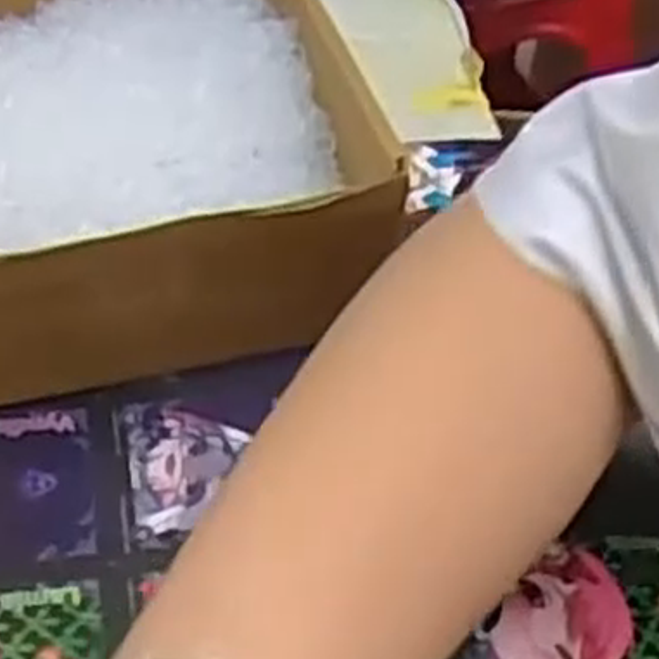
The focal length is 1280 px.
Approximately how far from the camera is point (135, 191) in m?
0.414

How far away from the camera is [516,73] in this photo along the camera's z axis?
1477 millimetres

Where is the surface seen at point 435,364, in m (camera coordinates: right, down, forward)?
(0.025, 0.008, 0.305)

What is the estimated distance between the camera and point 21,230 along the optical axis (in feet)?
1.319

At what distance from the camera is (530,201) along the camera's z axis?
320mm

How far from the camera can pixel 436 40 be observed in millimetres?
578

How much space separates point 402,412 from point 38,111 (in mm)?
193

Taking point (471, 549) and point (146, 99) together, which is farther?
point (146, 99)

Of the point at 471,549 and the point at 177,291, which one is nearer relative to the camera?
the point at 471,549

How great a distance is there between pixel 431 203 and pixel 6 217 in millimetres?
170

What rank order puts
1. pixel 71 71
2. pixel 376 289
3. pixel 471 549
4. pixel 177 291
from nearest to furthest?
pixel 471 549
pixel 376 289
pixel 177 291
pixel 71 71

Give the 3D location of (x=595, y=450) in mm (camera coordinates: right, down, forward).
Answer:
(66, 30, 323)

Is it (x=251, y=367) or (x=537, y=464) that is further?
(x=251, y=367)

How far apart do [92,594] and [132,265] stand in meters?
0.099

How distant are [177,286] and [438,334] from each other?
0.118 metres

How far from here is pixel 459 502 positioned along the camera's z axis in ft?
0.979

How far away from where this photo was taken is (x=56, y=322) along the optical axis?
0.396 m

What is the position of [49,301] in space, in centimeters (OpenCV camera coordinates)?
(-8.6, -0.9, 38.5)

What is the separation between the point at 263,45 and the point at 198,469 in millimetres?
156

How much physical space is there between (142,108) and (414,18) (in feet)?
0.625

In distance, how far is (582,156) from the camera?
32.3cm

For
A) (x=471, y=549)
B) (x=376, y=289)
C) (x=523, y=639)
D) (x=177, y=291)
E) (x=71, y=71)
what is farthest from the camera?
(x=71, y=71)

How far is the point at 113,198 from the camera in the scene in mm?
413
